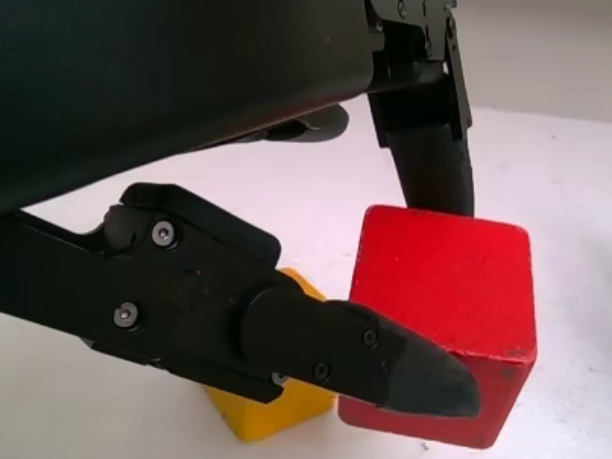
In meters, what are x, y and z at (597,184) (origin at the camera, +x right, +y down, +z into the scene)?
(0.242, -0.037, 0.486)

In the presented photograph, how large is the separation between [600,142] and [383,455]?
1.489 feet

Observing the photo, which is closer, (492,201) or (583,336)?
(583,336)

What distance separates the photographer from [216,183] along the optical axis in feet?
1.350

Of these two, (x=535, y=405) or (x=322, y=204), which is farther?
(x=322, y=204)

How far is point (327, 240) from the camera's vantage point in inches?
14.00

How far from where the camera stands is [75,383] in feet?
0.847

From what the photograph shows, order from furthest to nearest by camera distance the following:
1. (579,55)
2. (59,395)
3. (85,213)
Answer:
(579,55), (85,213), (59,395)

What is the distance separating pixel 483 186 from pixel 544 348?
0.607 ft

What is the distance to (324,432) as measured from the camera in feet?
0.812

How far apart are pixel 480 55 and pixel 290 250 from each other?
1.061 ft

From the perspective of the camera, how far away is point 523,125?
58.6 cm

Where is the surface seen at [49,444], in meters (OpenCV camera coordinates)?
(-0.098, 0.083, 0.231)

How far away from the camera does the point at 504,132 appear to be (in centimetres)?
56.0

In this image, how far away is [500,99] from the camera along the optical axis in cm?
58.4

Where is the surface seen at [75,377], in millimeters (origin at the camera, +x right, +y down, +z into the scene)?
(-100, 64, 261)

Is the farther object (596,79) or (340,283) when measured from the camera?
(596,79)

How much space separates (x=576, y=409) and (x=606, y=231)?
7.62 inches

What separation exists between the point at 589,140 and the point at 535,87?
74 mm

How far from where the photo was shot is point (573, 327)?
0.319 metres

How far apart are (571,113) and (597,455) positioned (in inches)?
16.81

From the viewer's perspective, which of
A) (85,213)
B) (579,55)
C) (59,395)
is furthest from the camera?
(579,55)

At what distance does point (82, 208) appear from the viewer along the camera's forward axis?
37.8 cm
